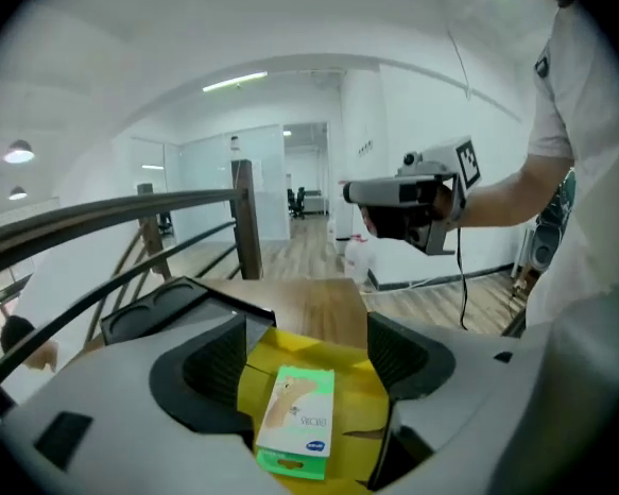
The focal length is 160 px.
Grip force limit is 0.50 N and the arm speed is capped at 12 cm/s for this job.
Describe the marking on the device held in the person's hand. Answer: black-and-white blocky square marker
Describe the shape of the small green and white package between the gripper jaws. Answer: It is a flat rectangular package.
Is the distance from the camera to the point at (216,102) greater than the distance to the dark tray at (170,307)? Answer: yes
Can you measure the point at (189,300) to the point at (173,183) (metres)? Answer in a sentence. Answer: The actual distance between the point at (189,300) and the point at (173,183) is close to 4.73m.
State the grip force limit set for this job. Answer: 0.50 N
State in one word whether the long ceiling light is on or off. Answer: On
